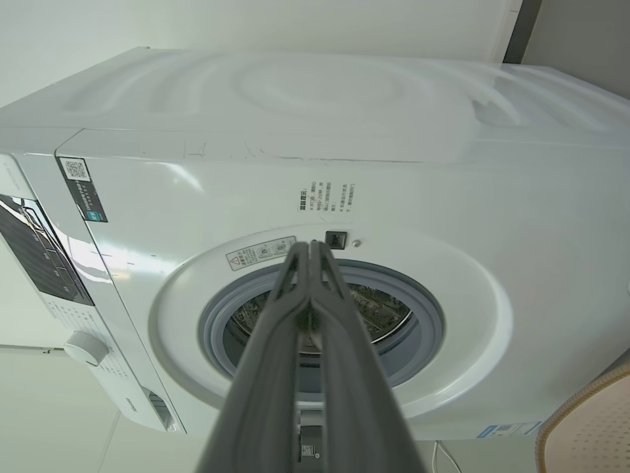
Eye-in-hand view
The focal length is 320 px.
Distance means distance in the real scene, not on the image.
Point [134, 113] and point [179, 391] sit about 0.428 metres from each other.
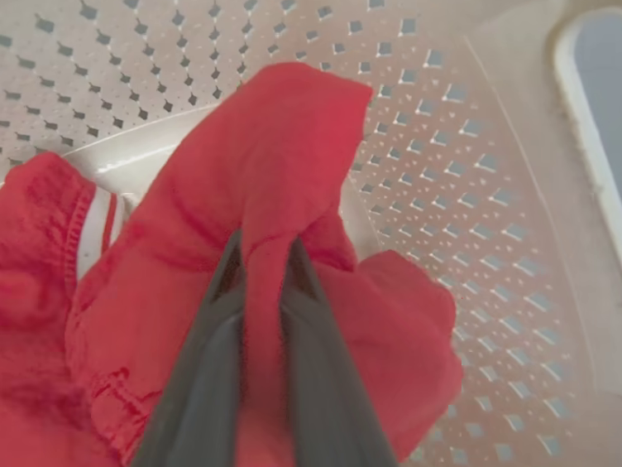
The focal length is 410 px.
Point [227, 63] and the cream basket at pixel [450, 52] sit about 0.084 metres from each other.
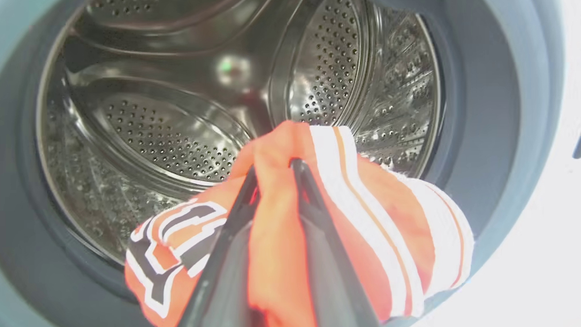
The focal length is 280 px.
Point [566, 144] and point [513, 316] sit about 0.176 metres from each other.
